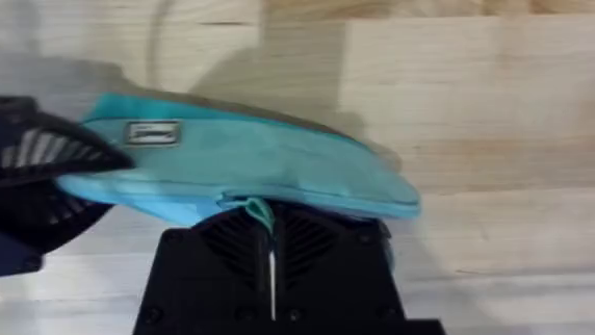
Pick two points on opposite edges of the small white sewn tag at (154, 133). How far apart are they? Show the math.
True size ≈ 3.4 cm
Edge pixels: (126, 133), (179, 133)
Size in the image = 179 − 126 = 53 px
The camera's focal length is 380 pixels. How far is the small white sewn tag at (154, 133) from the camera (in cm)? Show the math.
Distance from the camera = focal length × true size ÷ size in the image = 380 × 3.4 ÷ 53 = 24.4 cm
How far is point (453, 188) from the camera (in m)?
0.318
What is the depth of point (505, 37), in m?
0.276
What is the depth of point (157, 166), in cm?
21.6
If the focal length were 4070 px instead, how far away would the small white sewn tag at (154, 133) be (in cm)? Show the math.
Distance from the camera = focal length × true size ÷ size in the image = 4070 × 3.4 ÷ 53 = 261.1 cm
